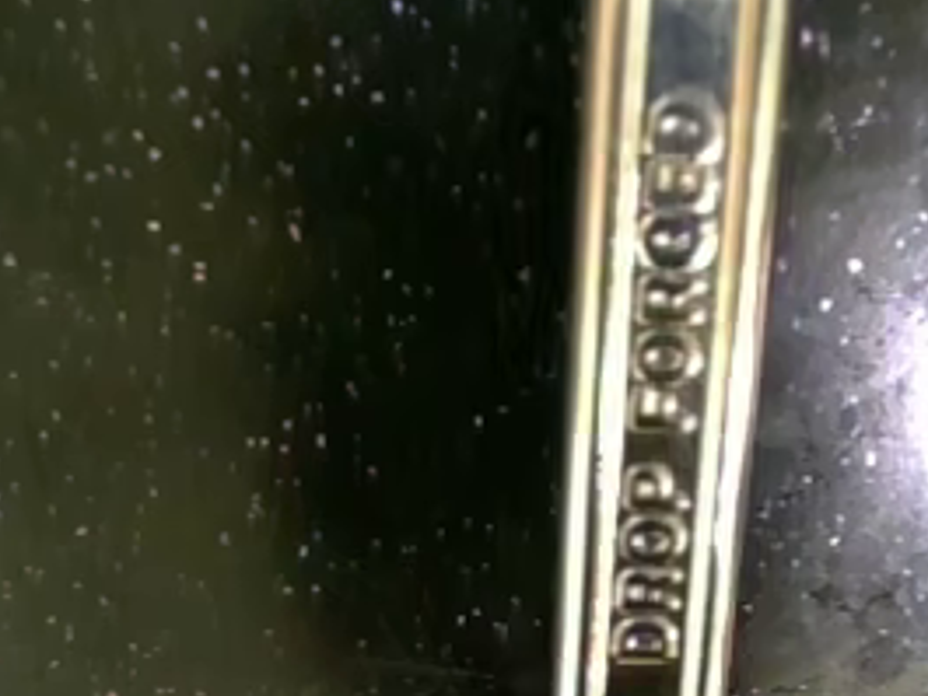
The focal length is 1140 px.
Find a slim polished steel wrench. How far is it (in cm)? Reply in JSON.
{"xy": [702, 274], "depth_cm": 7.0}
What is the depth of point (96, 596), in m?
0.091
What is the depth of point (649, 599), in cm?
7.6
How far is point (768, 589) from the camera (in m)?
0.091
